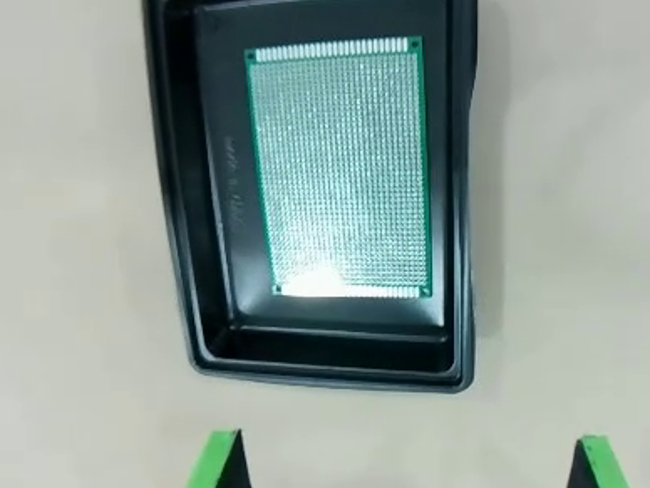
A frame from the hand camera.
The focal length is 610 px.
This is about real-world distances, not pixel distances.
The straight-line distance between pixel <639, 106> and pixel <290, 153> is 6.2 in.
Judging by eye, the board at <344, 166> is 10.6 in from the camera.
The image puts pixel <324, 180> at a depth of 10.8 in.
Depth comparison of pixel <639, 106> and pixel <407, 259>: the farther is pixel <407, 259>.
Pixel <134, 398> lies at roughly 14.2 in from the camera.
